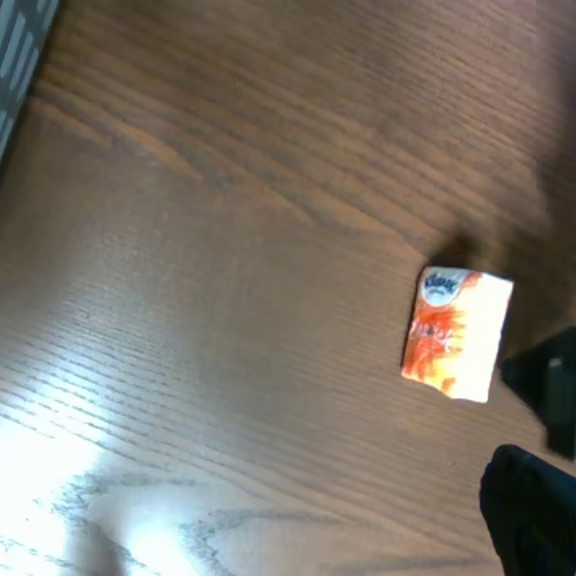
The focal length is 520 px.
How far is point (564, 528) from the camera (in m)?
0.072
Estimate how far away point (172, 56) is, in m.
0.310
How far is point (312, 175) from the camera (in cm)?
32.9
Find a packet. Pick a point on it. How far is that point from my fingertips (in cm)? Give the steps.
Where the fingertips would meet: pixel (226, 473), depth ~ 9.5 cm
Packet: pixel (461, 304), depth ~ 30.9 cm
Forward = object depth - fingertip depth = 30.9 - 9.5 = 21.4 cm
Right of the fingertips ~ 13.8 cm
Down from the fingertips ~ -2.5 cm
Straight-line distance = sqrt(forward**2 + right**2 + down**2) = sqrt(21.4**2 + 13.8**2 + (-2.5)**2) = 25.6 cm
